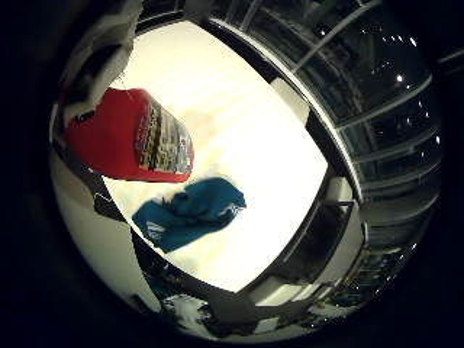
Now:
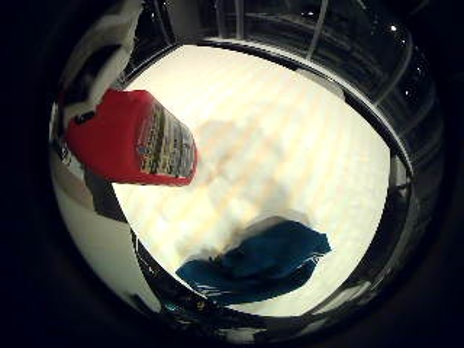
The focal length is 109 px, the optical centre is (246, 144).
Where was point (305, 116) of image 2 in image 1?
[256, 118]
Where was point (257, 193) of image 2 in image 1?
[205, 158]
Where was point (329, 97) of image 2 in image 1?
[284, 110]
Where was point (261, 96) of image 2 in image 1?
[230, 93]
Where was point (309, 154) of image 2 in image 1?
[249, 144]
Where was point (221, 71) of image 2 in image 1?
[208, 62]
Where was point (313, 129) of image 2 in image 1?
[259, 129]
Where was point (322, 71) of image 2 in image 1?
[300, 88]
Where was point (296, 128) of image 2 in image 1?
[246, 124]
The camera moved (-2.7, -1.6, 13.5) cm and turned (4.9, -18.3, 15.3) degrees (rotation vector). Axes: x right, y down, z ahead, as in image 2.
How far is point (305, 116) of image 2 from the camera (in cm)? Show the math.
In image 1: (256, 118)
Lens distortion: too large to triangulate
Depth: about 34.0 cm
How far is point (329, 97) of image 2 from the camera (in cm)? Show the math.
In image 1: (284, 110)
Lens distortion: too large to triangulate
Depth: about 38.5 cm
